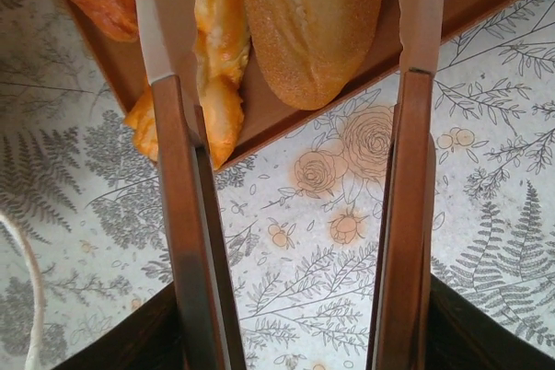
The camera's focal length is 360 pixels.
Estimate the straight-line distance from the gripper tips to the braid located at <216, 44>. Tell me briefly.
Looks like 149 millimetres.
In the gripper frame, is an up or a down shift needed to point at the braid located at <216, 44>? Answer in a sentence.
It's up.
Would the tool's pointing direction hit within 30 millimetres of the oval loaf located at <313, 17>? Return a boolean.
False
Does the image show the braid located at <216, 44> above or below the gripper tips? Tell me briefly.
In the image, the braid located at <216, 44> is above the gripper tips.
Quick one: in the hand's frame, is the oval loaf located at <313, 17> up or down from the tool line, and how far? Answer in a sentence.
It's 60 millimetres up.
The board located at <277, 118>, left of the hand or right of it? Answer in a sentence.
Pretty sure it's left.
